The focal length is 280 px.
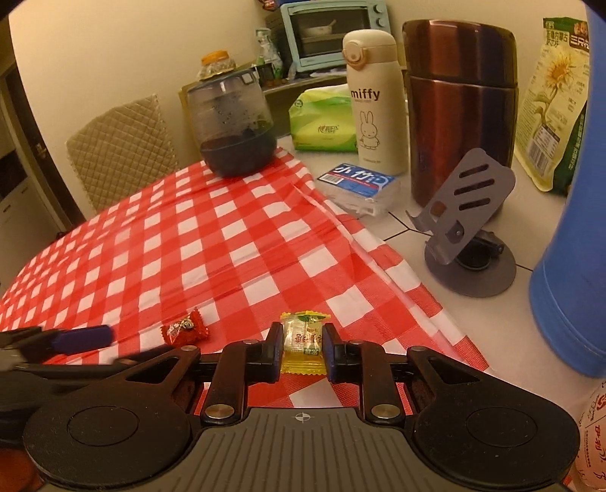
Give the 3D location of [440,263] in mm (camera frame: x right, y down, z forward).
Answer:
(120, 2, 224)

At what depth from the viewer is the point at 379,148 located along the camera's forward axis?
12.58 inches

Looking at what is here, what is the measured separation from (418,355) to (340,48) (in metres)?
1.191

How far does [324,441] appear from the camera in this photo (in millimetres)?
48

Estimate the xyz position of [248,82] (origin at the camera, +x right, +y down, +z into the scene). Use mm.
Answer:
(-78, -261, 348)

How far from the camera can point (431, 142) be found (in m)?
0.239

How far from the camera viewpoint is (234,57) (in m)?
1.001

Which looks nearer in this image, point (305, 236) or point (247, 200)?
point (305, 236)

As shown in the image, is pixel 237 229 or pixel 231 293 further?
pixel 237 229

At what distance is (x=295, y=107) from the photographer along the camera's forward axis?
0.422 m

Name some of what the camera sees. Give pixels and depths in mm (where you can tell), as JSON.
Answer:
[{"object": "red wrapped candy", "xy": [186, 328], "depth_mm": 207}, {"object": "grey phone stand", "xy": [468, 212], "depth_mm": 175}, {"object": "red-and-white checked tablecloth", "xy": [227, 242], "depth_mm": 305}, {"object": "worktop", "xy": [530, 322], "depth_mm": 163}, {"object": "dark lidded jar", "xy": [233, 129], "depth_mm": 371}, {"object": "sunflower-seed bag", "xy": [557, 110]}]

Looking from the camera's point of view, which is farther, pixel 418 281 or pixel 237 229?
pixel 237 229

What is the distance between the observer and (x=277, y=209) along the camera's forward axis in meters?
0.328

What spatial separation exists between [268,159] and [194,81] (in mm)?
960

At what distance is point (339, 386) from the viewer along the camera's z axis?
169 mm

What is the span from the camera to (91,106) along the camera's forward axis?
87.1 centimetres

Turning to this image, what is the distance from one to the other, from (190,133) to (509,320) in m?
1.336

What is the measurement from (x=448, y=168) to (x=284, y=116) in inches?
46.55
